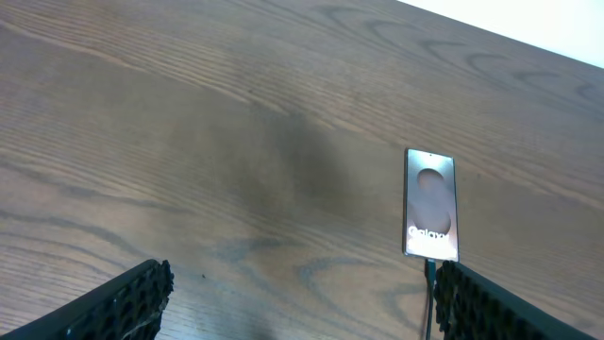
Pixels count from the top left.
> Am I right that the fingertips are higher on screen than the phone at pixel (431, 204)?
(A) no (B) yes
(A)
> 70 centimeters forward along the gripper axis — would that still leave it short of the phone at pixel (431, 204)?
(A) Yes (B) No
(B)
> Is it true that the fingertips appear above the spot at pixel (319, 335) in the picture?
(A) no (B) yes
(B)
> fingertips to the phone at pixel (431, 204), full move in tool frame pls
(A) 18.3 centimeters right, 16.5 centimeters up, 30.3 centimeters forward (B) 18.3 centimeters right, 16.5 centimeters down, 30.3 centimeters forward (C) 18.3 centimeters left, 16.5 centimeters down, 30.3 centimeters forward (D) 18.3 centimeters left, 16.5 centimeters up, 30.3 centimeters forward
(B)
